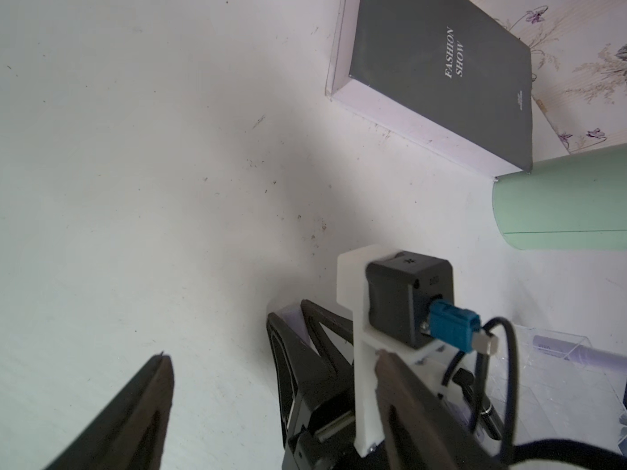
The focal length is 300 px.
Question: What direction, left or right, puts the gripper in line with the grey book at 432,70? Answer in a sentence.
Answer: In this image, the grey book at 432,70 sits on the gripper's right.

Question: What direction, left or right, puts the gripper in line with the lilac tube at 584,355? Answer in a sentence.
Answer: In this image, the lilac tube at 584,355 sits on the gripper's right.

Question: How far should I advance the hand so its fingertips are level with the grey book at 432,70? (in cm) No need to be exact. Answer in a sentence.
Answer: The approach-axis offset between the TCP and the grey book at 432,70 is 27 cm.

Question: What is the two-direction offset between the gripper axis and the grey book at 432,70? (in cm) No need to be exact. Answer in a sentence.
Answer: The alignment correction needed for the grey book at 432,70 in the gripper's own frame is 16 cm to the right and 6 cm up.

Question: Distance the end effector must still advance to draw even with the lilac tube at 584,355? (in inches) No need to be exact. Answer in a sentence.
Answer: The lilac tube at 584,355 lies ahead of the gripper tips, along the gripper axis, by 6 in.

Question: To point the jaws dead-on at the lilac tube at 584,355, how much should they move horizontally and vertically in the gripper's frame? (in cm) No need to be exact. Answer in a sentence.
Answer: In the gripper's own frame, pointing the fingers straight at the lilac tube at 584,355 calls for a shift of 31 cm to the right and 18 cm down.

